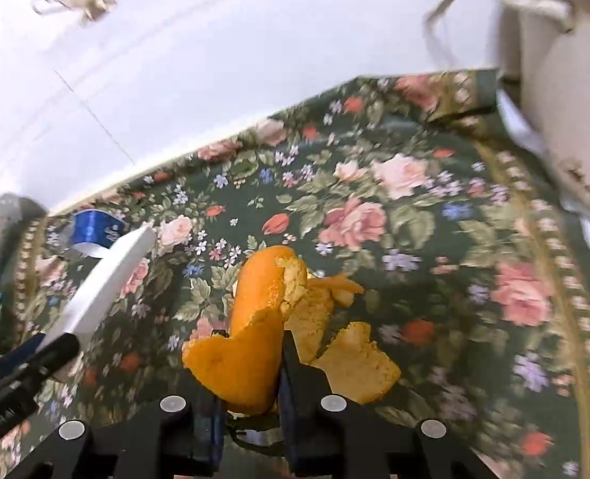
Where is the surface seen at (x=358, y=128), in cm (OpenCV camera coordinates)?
(7.5, -12.7, 35.4)

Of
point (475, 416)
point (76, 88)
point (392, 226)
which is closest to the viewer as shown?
point (475, 416)

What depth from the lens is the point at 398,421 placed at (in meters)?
0.178

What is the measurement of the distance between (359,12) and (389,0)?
3.6 centimetres

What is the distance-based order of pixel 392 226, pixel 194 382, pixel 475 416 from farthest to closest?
pixel 392 226 → pixel 475 416 → pixel 194 382

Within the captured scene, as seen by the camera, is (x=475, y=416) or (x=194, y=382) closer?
(x=194, y=382)

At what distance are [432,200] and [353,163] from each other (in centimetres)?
9.7

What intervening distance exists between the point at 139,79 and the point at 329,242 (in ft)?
0.921

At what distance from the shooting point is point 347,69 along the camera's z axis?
320mm

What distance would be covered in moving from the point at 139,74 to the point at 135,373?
325 millimetres

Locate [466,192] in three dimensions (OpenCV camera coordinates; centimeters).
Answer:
(15.7, -4.4, 26.3)

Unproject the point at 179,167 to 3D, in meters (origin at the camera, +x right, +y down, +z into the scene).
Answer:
(-0.146, -0.094, 0.391)

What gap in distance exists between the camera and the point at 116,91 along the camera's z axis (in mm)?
320

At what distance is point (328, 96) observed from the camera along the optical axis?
13.26 inches

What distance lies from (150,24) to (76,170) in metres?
0.264

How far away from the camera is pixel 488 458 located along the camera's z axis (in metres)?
0.142

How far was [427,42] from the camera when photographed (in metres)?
0.287

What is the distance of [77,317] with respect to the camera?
17.8 centimetres

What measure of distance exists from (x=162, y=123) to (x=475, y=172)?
0.357 metres

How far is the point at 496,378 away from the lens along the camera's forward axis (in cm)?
17.1

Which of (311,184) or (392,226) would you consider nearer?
(392,226)

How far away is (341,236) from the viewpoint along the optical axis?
0.280 meters

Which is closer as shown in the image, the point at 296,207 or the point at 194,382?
the point at 194,382
